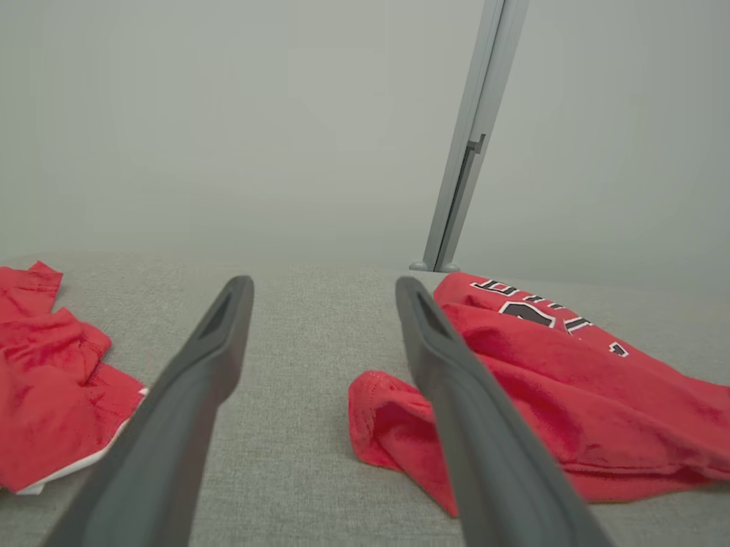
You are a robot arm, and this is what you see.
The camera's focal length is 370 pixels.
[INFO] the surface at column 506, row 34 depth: 60.8 cm.
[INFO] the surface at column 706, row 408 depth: 26.6 cm.
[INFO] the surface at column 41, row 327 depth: 24.9 cm.
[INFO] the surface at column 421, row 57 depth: 60.9 cm.
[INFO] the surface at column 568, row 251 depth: 80.7 cm.
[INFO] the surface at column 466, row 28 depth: 59.6 cm.
